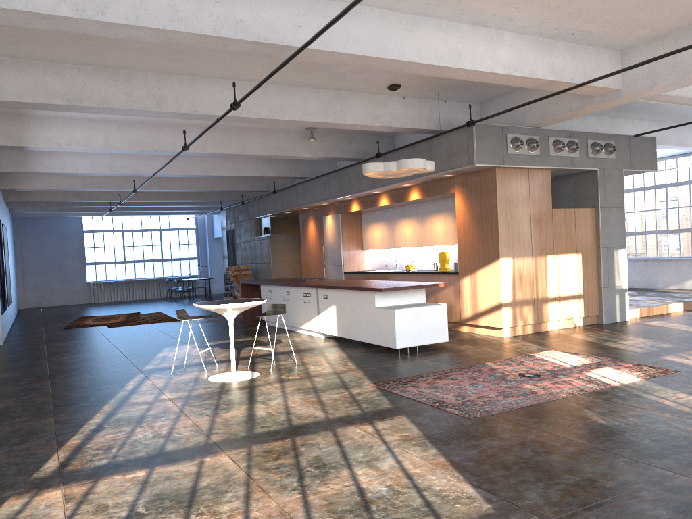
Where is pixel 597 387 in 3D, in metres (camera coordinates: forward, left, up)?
(5.96, -2.25, -1.15)

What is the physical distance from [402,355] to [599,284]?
4.27m

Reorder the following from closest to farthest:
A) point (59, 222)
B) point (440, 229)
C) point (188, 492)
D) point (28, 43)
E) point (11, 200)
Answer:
point (188, 492) → point (28, 43) → point (440, 229) → point (11, 200) → point (59, 222)

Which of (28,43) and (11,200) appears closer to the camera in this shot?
(28,43)

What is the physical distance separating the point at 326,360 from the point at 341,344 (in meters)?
1.37

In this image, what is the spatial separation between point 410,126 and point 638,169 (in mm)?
4442

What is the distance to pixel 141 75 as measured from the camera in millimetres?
7764

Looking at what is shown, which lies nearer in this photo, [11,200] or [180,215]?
[11,200]

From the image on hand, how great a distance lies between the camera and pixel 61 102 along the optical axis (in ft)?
24.0

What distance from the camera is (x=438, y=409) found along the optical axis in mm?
5446

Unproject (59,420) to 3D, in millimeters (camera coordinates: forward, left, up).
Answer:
(5767, 3002, -1427)

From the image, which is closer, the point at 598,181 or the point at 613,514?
the point at 613,514

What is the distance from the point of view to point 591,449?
4207mm

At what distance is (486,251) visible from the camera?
32.0 ft

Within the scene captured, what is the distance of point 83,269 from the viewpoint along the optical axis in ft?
80.4

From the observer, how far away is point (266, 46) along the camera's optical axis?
18.6 feet

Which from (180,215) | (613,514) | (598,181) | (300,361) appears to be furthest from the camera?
(180,215)

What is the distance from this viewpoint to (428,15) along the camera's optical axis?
253 inches

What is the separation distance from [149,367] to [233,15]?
5.16 meters

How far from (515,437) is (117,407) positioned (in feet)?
13.3

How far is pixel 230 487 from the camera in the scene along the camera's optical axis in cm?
384

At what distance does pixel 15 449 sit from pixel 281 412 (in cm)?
220

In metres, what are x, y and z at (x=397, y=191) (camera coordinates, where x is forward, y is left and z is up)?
(12.02, -0.51, 1.63)
